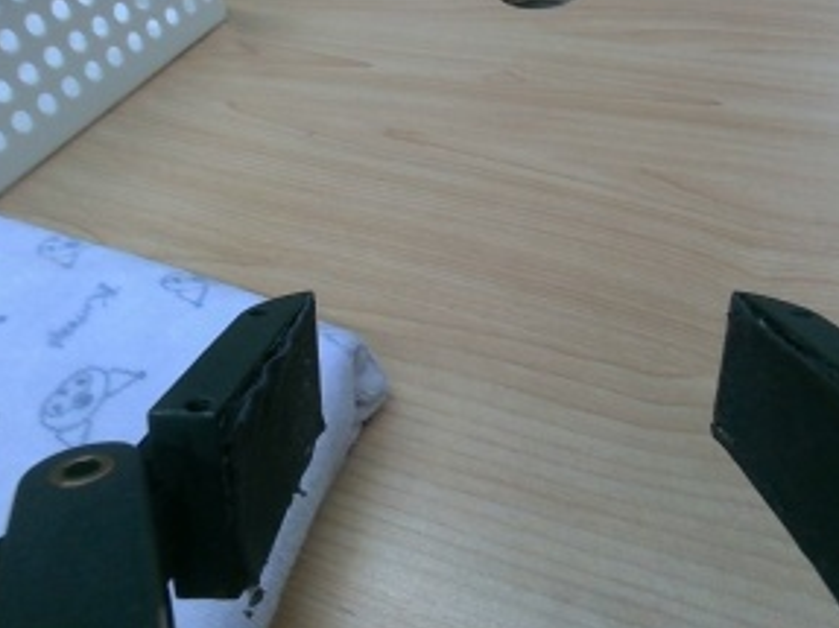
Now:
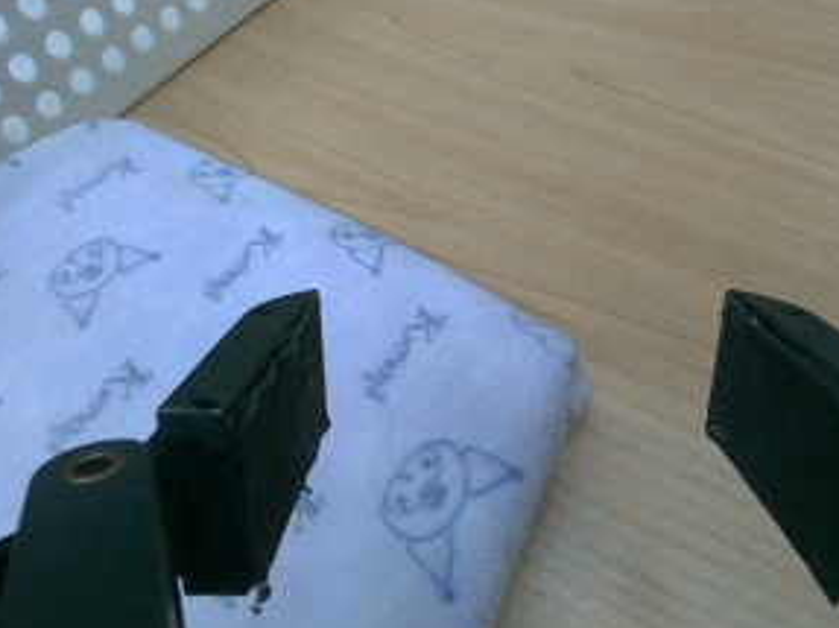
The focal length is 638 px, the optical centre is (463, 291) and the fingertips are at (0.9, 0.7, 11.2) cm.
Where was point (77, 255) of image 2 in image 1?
out of view
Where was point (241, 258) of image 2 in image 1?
[81, 311]
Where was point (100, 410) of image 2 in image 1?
out of view
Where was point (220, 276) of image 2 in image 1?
[62, 327]
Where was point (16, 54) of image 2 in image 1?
out of view
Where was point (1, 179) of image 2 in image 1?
out of view
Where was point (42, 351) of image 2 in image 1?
out of view
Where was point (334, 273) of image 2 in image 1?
[163, 310]
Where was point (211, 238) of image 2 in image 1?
[54, 298]
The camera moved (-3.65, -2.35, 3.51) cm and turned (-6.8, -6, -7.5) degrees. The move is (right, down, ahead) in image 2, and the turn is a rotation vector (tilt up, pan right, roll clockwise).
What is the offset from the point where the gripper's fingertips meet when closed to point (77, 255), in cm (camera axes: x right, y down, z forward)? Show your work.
Same point in image 1: out of view, so can't triangulate
Estimated depth ~ 17.7 cm
Right of the camera = (x - centre x) * depth / focal length = (77 - 463) * 17.7 / 638 = -10.7 cm
Down from the camera = (y - centre y) * depth / focal length = (255 - 291) * 17.7 / 638 = -1.0 cm
Offset = (right, down, depth) - fingertips = (-10.7, -1.0, 17.7) - (0.9, 0.7, 11.2) = (-11.6, -1.7, 6.5) cm
Between the fingers? no
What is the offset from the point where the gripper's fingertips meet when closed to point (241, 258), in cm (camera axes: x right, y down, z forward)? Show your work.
Same point in image 1: (81, 311)
Lens distortion: small
With the camera's turn undone = (81, 311) rotated by (6.8, 6, 7.5) degrees = (170, 193)
Parallax in x = 170 - 241 = -71 px
Pixels from centre = 170 - 463 = -293 px
Depth = (focal length * move right - pixels from centre * move ahead) / parallax = (638 * (-3.65) - (-293) * 3.51) / (-71) = (-2328.7 - (-1028.43)) / (-71) = -1300.27 / (-71) = 18.3 cm
Right of the camera = (x - centre x) * depth / focal length = (241 - 463) * 18.3 / 638 = -6.4 cm
Down from the camera = (y - centre y) * depth / focal length = (258 - 291) * 18.3 / 638 = -0.9 cm
Offset = (right, down, depth) - fingertips = (-6.4, -0.9, 18.3) - (0.9, 0.7, 11.2) = (-7.3, -1.6, 7.1) cm
Between the fingers? no
